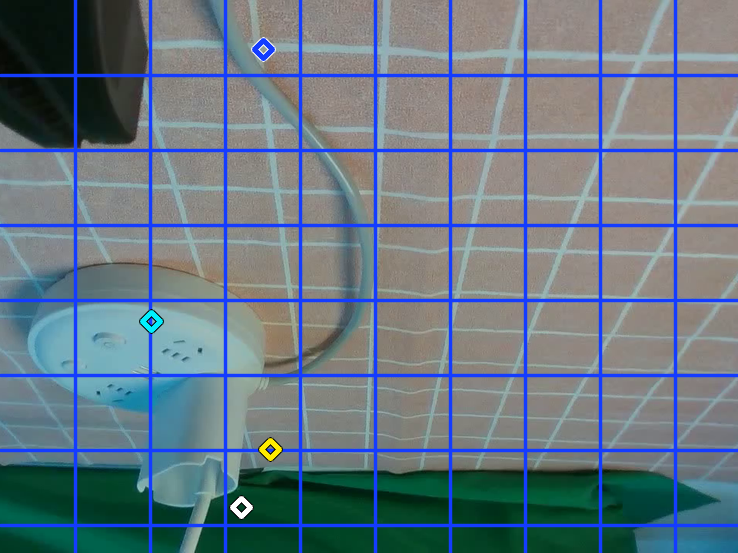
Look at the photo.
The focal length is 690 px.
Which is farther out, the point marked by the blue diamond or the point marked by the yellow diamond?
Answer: The point marked by the yellow diamond.
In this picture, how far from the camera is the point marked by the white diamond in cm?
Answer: 61.3 centimetres.
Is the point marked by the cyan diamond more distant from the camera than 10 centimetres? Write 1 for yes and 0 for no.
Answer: 1
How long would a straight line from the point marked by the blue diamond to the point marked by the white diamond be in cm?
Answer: 46.1 centimetres.
